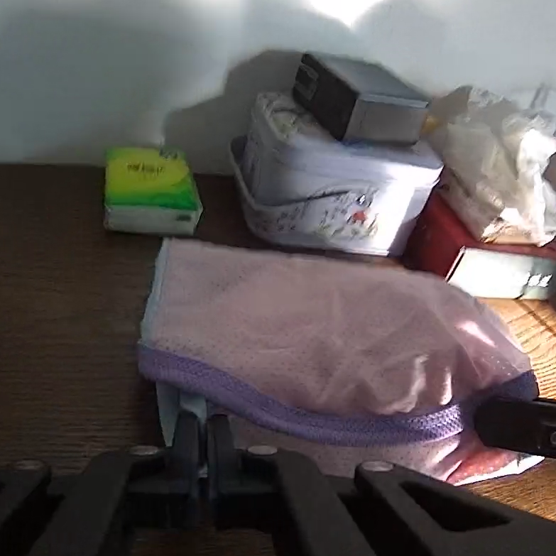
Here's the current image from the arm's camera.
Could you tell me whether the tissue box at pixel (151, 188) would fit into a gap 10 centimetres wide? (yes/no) Yes
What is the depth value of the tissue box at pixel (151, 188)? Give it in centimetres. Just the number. 25.3
